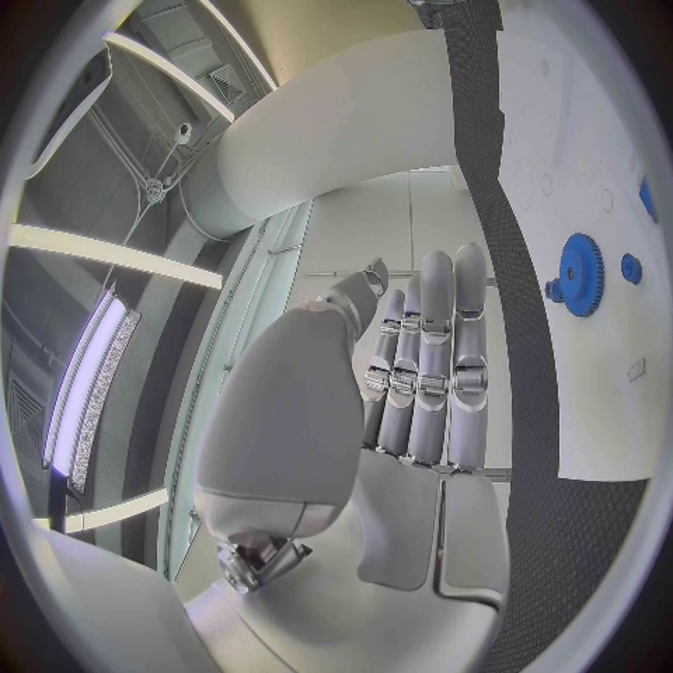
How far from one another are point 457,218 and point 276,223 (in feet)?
6.187

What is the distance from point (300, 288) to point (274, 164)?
0.814m

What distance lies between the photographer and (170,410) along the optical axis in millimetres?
1308

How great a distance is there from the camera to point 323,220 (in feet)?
5.861

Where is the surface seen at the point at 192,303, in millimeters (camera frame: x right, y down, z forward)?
(-1481, -287, 1595)

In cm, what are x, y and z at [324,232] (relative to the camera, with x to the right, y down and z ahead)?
(-13.9, -81.6, 171.6)

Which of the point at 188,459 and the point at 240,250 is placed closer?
the point at 188,459

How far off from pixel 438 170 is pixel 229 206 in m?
1.986

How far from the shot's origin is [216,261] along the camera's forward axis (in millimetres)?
1789

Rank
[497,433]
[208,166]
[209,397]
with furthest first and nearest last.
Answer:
[209,397] > [208,166] > [497,433]

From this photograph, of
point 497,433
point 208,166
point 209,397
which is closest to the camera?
point 497,433

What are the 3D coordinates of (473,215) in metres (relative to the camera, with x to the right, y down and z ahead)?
(1.092, -0.809, 1.214)

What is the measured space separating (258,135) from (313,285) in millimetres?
991

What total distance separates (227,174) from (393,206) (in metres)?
1.399

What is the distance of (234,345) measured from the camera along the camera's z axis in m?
1.707

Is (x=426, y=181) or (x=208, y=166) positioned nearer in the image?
(x=208, y=166)

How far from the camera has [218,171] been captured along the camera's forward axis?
1.102 metres

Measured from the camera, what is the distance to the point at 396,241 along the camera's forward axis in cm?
138.5

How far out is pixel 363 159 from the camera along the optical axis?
100.3 cm

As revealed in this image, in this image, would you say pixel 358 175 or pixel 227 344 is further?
pixel 227 344

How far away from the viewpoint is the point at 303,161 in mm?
1061

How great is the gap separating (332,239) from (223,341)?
1267 millimetres

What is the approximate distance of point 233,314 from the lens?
1.682m
